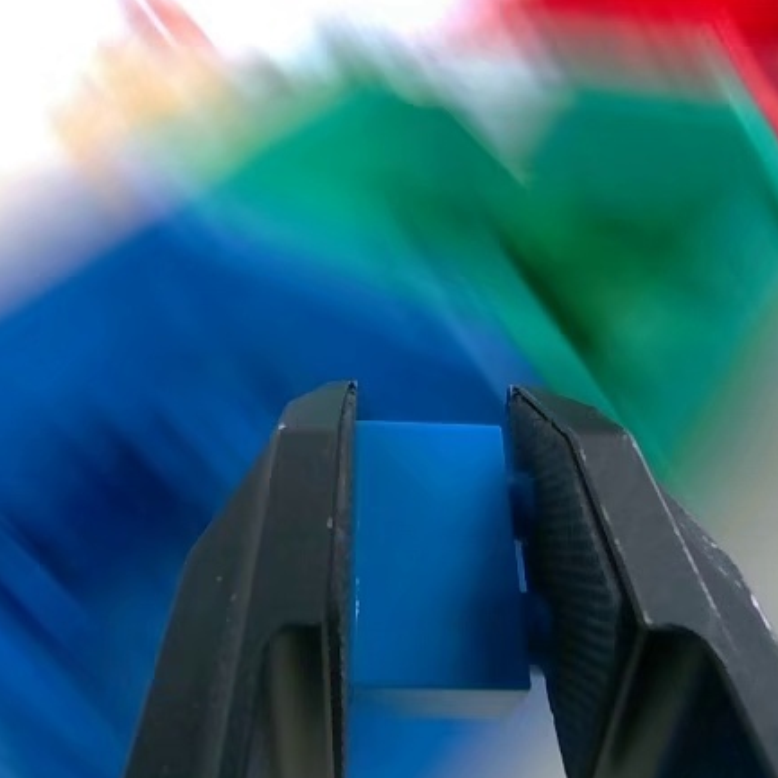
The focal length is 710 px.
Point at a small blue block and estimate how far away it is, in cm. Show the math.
Pixel: (428, 563)
Opposite edges: (441, 423), (441, 717)
Span in the image = 717 - 423 = 294 px
Physical span ≈ 3.5 cm
Depth = focal length × physical span / span in the image = 710 × 3.5 / 294 = 8.5 cm
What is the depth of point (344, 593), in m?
0.065
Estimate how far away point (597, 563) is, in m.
0.061
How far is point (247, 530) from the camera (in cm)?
6.5
